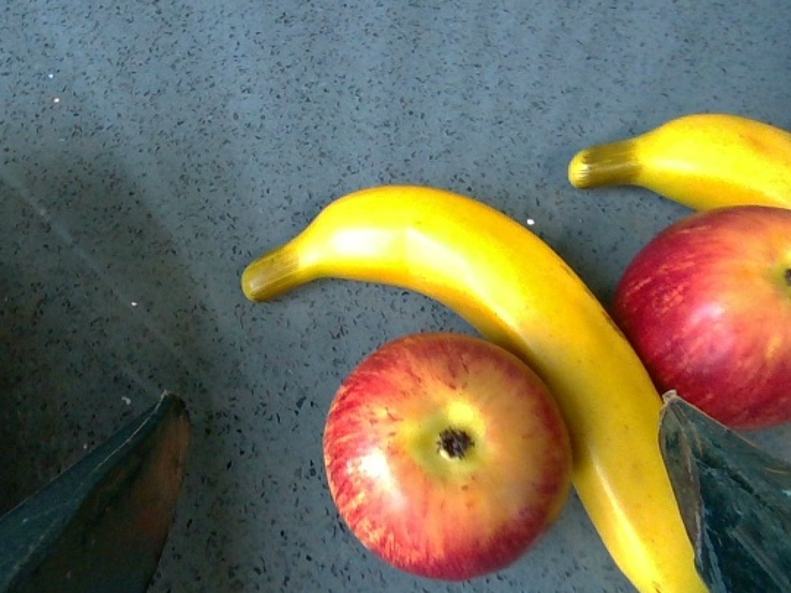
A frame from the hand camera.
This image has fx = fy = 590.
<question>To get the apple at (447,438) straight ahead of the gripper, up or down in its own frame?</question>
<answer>It's down in the gripper's frame.</answer>
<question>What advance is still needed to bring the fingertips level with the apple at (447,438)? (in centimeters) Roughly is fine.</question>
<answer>About 3 cm.</answer>
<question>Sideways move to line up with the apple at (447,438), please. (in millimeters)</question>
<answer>12 mm right, approximately.</answer>
